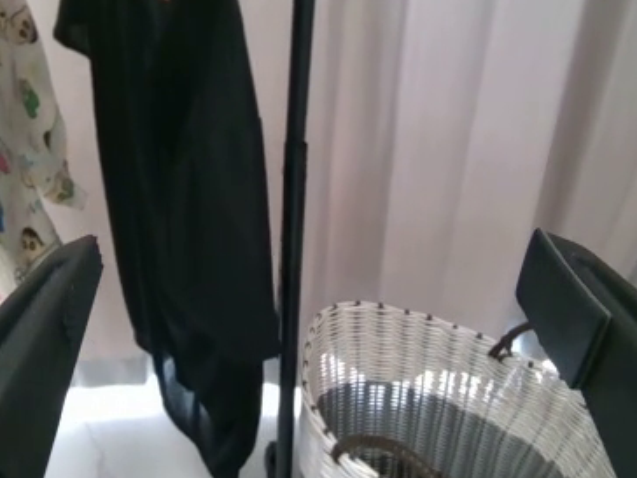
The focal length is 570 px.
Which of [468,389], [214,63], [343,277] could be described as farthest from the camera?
[343,277]

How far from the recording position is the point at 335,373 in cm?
85.6

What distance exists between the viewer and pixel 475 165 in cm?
106.4

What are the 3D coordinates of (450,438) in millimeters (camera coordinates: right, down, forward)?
(215, 328, 943)

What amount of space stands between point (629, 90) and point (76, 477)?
1.262m

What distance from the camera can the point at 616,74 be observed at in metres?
1.044

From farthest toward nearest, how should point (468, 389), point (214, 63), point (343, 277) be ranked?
point (343, 277), point (468, 389), point (214, 63)

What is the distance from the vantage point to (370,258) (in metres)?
1.161

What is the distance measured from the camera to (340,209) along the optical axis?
3.553 feet

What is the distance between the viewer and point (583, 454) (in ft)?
2.565

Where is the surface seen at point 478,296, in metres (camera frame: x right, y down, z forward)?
(0.328, 0.121, 1.205)

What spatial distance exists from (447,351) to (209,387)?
0.377m

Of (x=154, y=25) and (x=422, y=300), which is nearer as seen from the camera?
(x=154, y=25)

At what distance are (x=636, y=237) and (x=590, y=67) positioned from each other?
1.512ft

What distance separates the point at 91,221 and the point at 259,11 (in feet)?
1.608

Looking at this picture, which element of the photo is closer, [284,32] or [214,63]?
[214,63]

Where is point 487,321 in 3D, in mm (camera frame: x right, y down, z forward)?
(357, 177, 1242)

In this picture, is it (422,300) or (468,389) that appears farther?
(422,300)

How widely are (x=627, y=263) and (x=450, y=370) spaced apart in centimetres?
70.4

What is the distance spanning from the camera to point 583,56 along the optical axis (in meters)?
1.016

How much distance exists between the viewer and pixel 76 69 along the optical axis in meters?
0.901

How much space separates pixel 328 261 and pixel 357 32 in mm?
433

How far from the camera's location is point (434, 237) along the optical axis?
1143 millimetres
